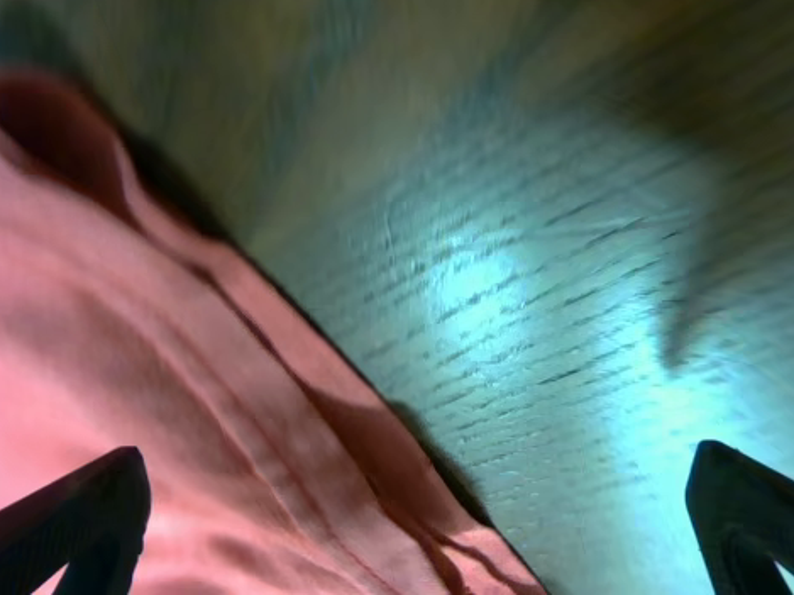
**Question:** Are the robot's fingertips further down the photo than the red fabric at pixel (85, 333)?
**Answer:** Yes.

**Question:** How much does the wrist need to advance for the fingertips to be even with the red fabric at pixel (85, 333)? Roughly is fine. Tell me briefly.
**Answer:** Close to 41 mm.

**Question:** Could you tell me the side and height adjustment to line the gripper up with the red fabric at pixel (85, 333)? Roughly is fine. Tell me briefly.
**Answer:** About 78 mm to the left and 7 mm up.

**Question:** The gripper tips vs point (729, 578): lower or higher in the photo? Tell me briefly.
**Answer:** The gripper tips are higher in the photo.

